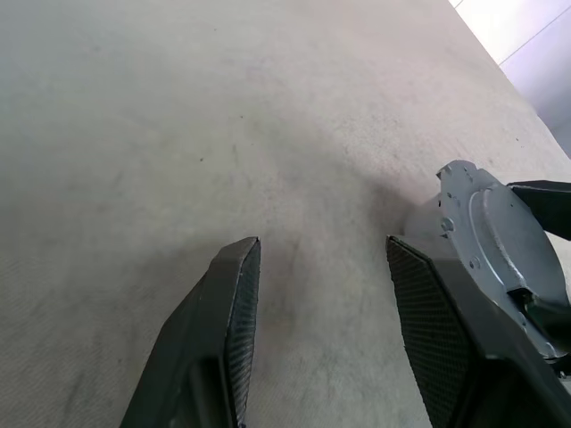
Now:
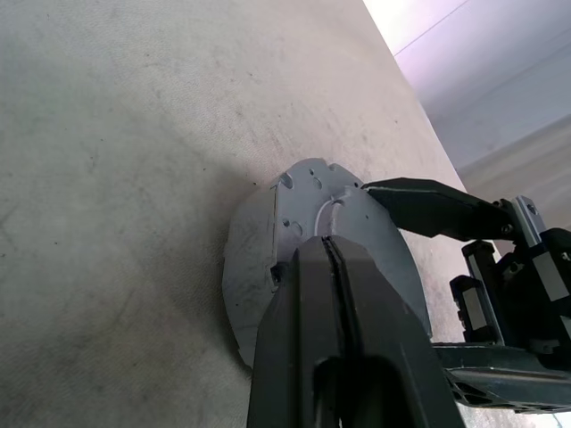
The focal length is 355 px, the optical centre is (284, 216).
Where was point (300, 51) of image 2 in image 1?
[423, 89]
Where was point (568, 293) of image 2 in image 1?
out of view
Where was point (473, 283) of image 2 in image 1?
out of view
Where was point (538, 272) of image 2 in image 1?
out of view
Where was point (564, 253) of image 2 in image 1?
out of view
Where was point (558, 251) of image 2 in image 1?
out of view
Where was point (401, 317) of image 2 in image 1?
on the gripper
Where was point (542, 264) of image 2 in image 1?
out of view
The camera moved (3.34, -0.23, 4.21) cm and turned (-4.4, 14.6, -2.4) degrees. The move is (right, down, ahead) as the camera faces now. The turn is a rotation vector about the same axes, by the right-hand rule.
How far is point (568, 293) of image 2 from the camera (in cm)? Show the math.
In image 1: out of view, so can't triangulate
Depth by eye ~ 13.2 cm
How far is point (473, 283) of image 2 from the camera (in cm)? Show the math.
In image 1: out of view, so can't triangulate
Depth by eye ~ 16.5 cm
